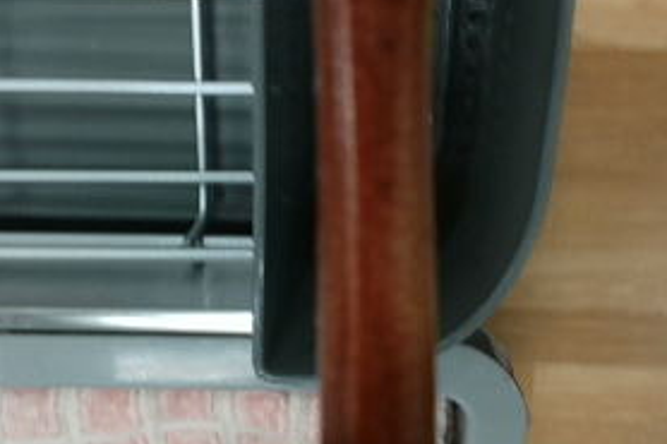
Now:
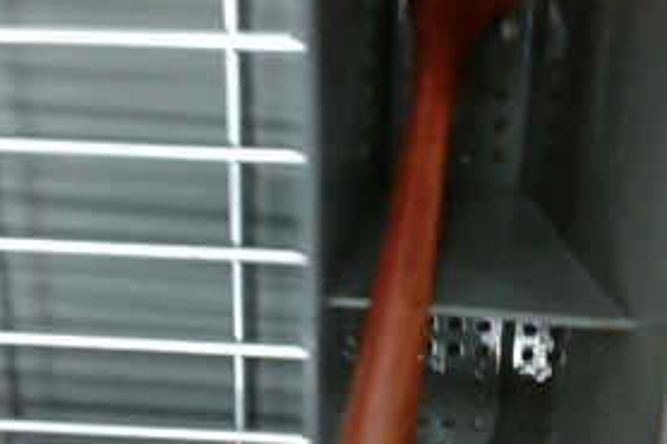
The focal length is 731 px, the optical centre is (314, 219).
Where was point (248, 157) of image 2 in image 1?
out of view
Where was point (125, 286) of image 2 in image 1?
[86, 43]
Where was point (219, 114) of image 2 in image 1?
out of view
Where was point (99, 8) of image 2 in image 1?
out of view
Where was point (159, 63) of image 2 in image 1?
out of view
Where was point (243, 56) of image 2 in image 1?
out of view
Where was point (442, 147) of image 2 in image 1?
out of view
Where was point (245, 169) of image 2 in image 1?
out of view
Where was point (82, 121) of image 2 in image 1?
out of view
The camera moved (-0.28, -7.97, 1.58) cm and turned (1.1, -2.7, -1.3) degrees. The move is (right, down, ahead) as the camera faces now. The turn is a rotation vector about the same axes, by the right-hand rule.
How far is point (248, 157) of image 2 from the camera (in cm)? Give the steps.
Match in image 1: out of view, so can't triangulate
Depth ~ 21.0 cm
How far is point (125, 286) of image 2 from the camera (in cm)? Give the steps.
Match in image 1: (86, 43)
Lens distortion: small
Corrected for the turn = (86, 43) rotated by (-1.1, 2.7, 1.3) degrees = (128, 55)
Disparity in y = 55 - 286 = -231 px
Pixels from centre = 55 - 219 = -164 px
Depth = (focal length * move down - pixels from centre * move ahead) / disparity = (731 * (-7.97) - (-164) * 1.58) / (-231) = (-5826.07 - (-259.12)) / (-231) = -5566.95 / (-231) = 24.1 cm
